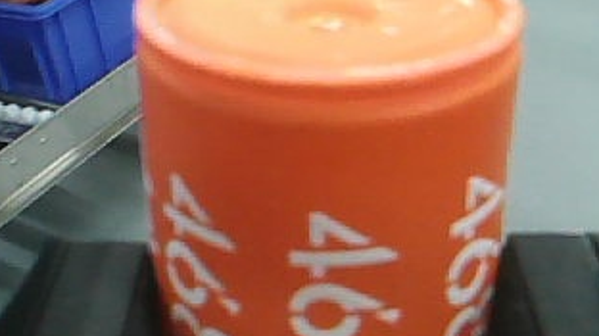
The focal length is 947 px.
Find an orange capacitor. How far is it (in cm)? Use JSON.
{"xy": [327, 248], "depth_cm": 9.4}
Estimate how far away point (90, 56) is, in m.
1.454
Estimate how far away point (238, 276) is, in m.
0.098
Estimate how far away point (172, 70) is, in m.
0.094
